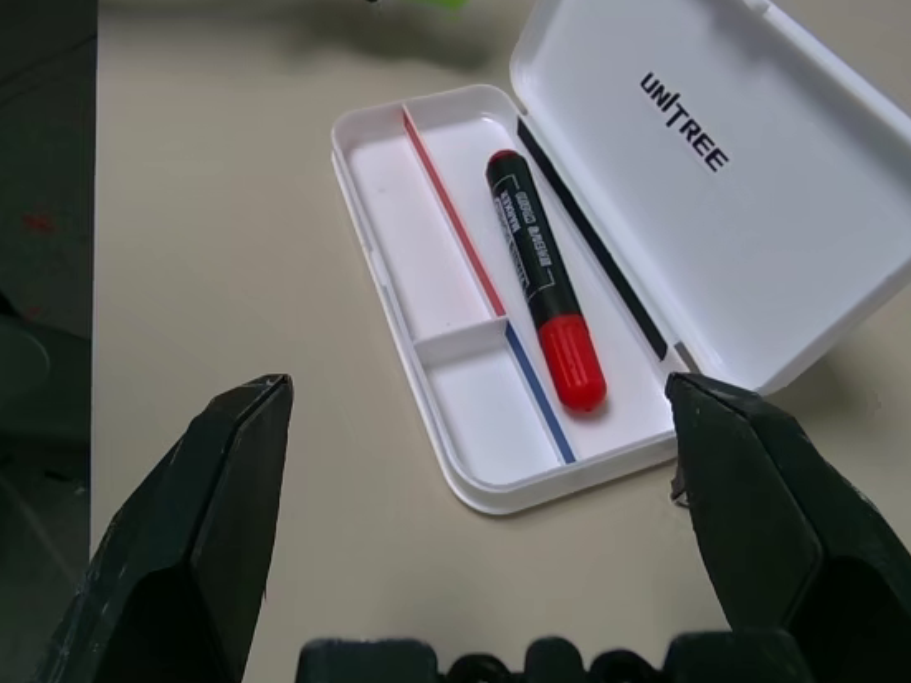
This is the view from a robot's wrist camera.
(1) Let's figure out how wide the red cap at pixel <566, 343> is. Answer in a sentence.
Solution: The breadth of the red cap at pixel <566, 343> is about 1.5 centimetres.
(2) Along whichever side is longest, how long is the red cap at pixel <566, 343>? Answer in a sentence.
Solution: Tip to tip, the red cap at pixel <566, 343> measures about 3.4 centimetres.
